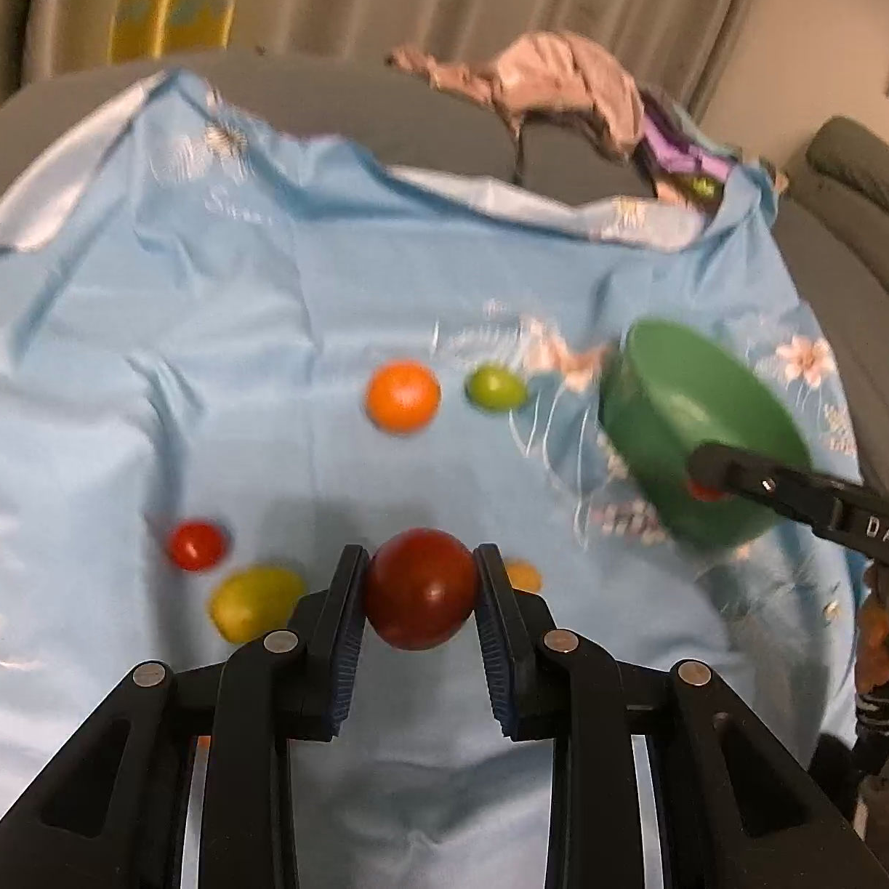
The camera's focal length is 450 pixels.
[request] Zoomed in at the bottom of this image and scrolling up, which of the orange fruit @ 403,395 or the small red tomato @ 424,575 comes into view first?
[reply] The small red tomato.
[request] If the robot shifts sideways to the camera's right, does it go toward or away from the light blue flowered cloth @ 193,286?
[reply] Away from.
